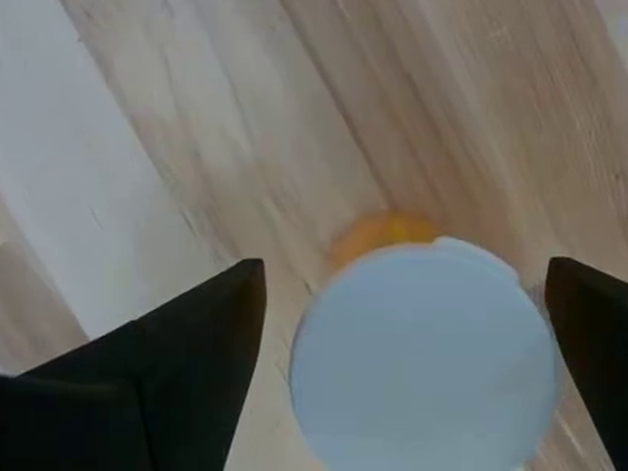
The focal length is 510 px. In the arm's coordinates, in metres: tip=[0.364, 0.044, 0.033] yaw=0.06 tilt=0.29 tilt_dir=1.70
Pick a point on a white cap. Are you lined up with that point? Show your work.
White cap: pixel (426, 391)
Where the gripper would land: (411, 282)
Offset right in the picture ≈ 0.000 m
Offset up in the picture ≈ -0.013 m
Picture right, in the arm's axes = (cos(yaw), sin(yaw)) = (cos(0.06), sin(0.06)) = (0.998, 0.060)
Picture up, in the arm's axes = (-sin(yaw), cos(yaw)) = (-0.060, 0.998)
Move = offset right * picture right + offset up * picture up = 0.000 * (0.998, 0.060) + (-0.013) * (-0.060, 0.998) = (0.001, -0.013) m
New position = tip + move = (0.364, 0.044) + (0.001, -0.013) = (0.365, 0.031) m
Length of the move = sqrt(0.001^2 + (-0.013)^2) = 0.013 m
Lined up (within 0.02 m)? 0.013 < 0.02, so yes
